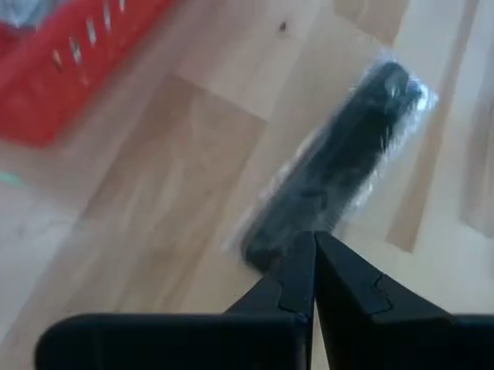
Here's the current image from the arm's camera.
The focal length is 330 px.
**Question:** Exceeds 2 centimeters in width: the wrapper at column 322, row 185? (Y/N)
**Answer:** Y

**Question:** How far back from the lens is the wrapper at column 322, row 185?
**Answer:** That's 0.15 meters.

